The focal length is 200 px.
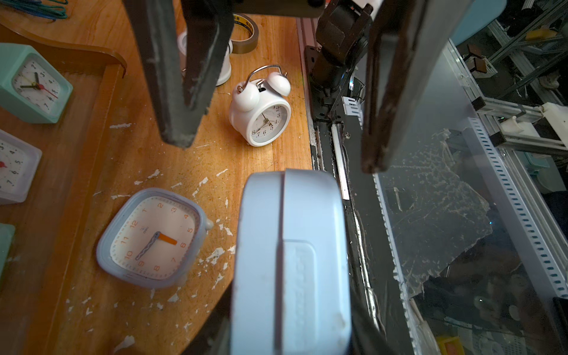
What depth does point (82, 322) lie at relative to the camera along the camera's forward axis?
0.20m

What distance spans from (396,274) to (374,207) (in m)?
0.10

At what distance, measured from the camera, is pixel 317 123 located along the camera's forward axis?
39.0 centimetres

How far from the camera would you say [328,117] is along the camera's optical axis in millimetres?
392

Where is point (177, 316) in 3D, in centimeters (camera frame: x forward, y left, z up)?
(22.2, 12.2, -15.2)

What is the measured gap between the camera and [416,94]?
0.211 ft

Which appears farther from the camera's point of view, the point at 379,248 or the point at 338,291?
the point at 379,248

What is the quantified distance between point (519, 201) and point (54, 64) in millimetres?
894

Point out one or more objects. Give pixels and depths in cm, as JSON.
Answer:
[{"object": "pale-blue clock", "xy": [292, 261], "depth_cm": 6.9}, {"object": "white twin-bell clock", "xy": [261, 118], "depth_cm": 28.1}]

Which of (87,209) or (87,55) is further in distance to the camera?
(87,55)

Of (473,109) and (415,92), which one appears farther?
(473,109)

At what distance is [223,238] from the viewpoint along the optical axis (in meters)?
0.26

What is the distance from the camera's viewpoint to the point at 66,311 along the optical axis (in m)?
0.20

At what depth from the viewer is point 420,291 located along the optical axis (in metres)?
0.30

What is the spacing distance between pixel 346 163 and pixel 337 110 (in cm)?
11.2

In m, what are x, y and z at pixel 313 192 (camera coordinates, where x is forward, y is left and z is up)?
(0.081, -0.011, -0.008)

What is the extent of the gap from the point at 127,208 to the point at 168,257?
6.8cm

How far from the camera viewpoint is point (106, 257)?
0.643 ft
